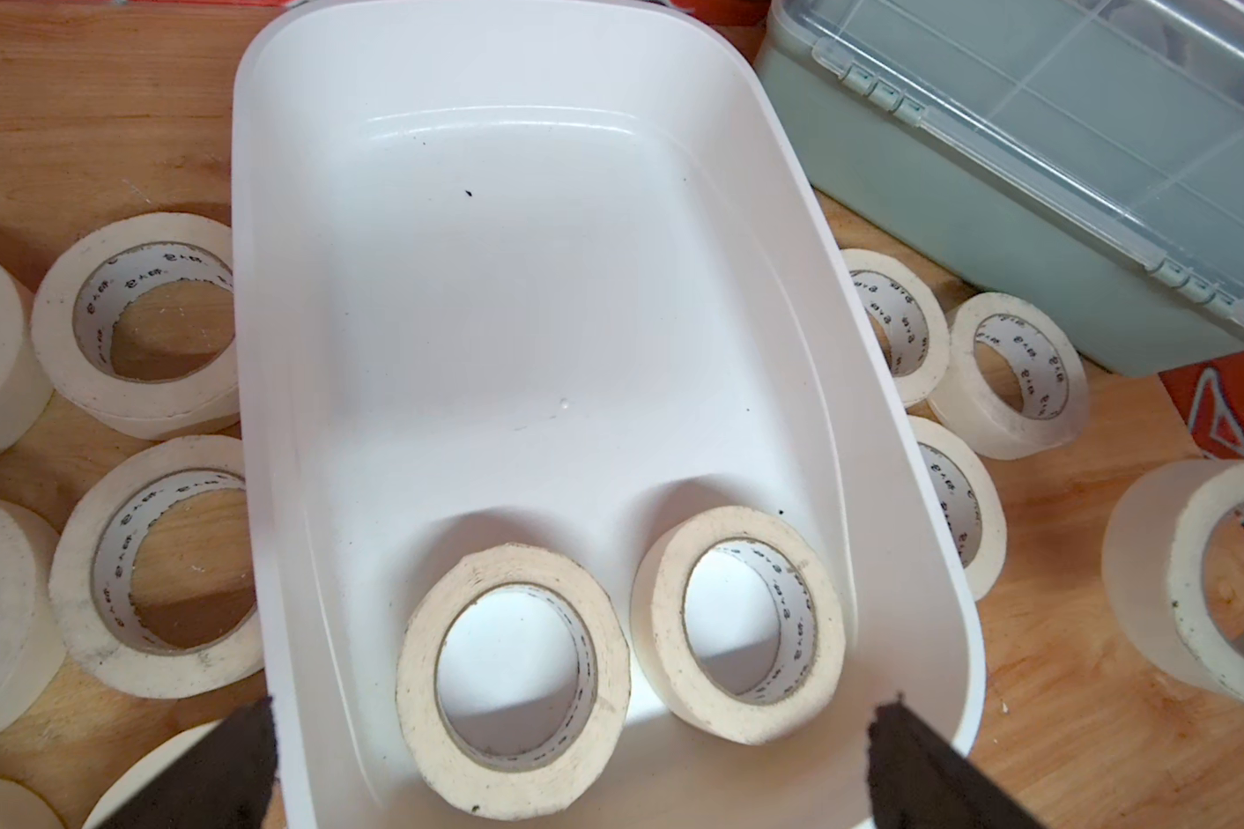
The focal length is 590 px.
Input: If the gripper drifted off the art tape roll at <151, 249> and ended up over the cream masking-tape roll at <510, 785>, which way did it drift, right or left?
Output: right
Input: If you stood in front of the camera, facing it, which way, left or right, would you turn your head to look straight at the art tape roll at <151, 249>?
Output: right
